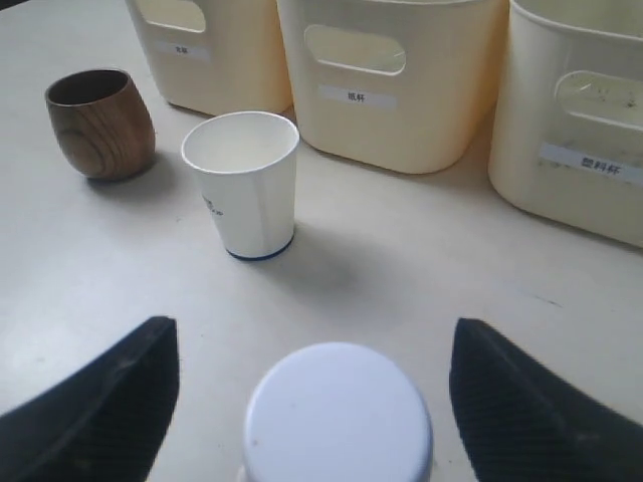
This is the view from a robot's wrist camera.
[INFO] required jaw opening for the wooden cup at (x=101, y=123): 7.2 cm
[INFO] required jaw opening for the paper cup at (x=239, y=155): 6.0 cm
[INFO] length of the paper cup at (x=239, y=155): 10.1 cm
